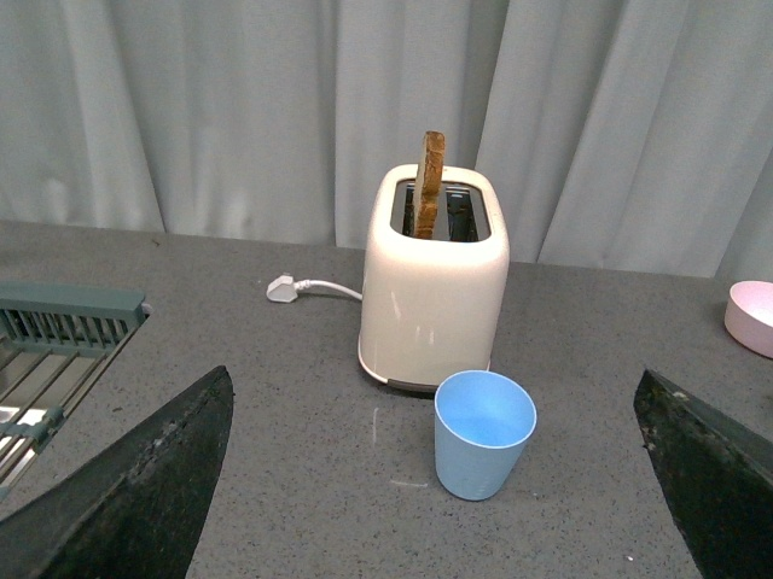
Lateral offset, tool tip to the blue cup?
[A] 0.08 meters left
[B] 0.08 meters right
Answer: B
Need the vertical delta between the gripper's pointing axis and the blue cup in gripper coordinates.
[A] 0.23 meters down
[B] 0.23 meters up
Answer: A
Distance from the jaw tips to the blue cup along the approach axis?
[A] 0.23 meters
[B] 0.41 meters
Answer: A
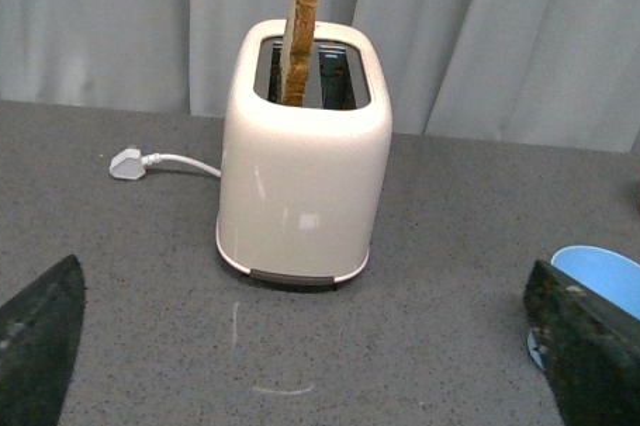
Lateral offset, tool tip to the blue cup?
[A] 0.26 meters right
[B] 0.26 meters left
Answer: A
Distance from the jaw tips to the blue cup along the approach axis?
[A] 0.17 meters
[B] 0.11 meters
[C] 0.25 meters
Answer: C
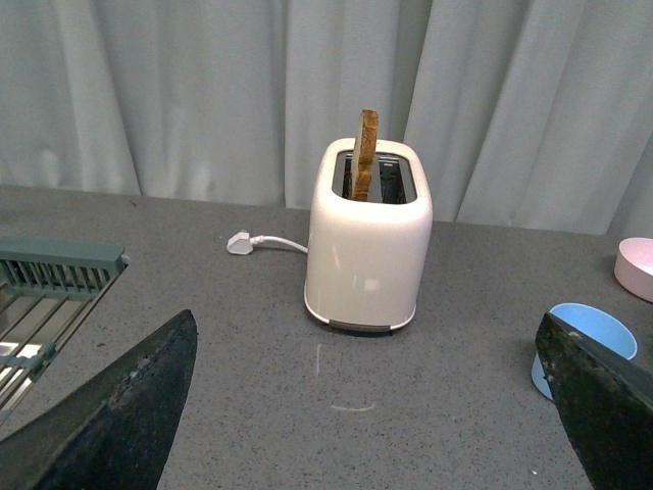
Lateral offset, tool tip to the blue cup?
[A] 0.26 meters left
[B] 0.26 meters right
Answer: B
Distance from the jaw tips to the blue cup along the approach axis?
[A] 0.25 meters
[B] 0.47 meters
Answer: A
